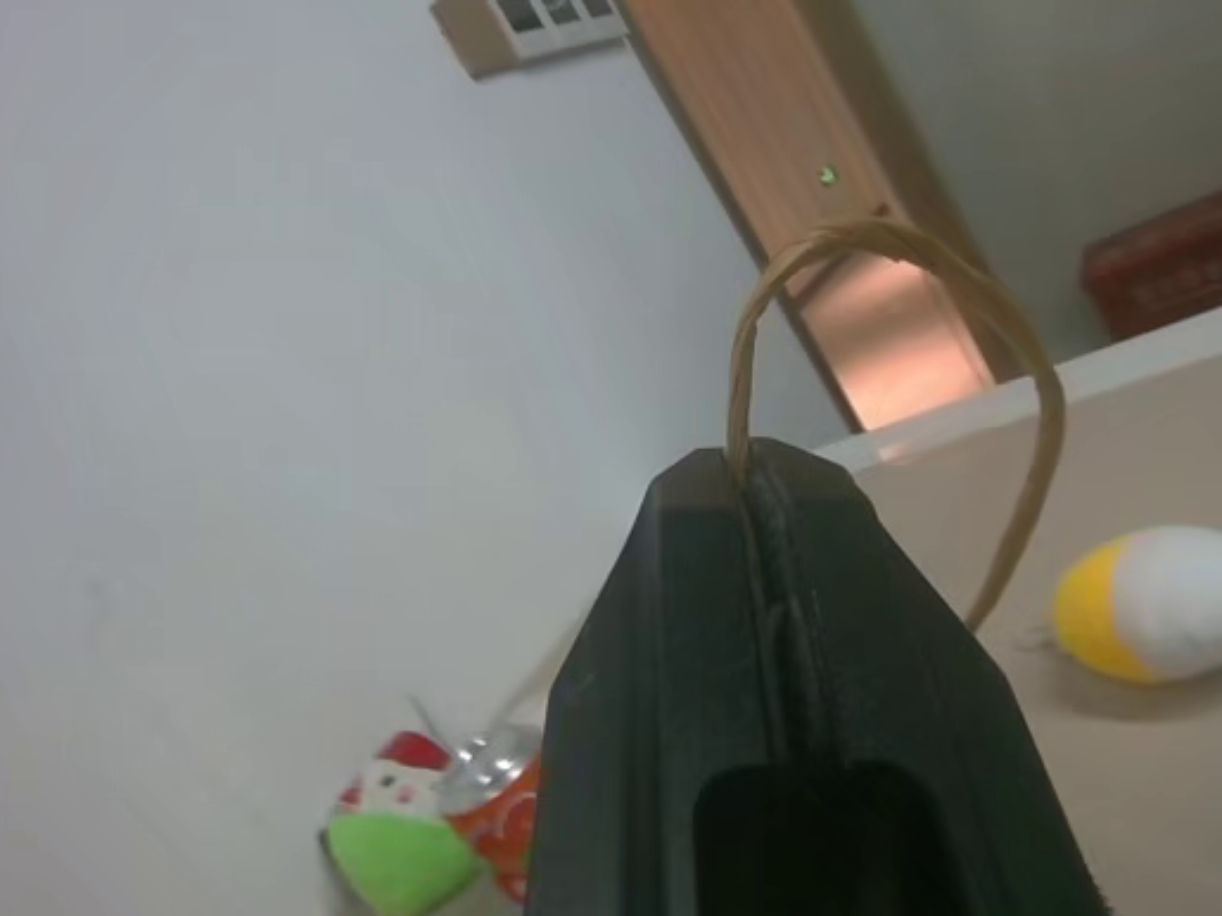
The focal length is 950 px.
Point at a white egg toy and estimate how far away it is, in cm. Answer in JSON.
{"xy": [1168, 603], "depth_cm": 37.5}
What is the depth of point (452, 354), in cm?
86.2
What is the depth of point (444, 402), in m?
0.840
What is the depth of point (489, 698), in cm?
76.0
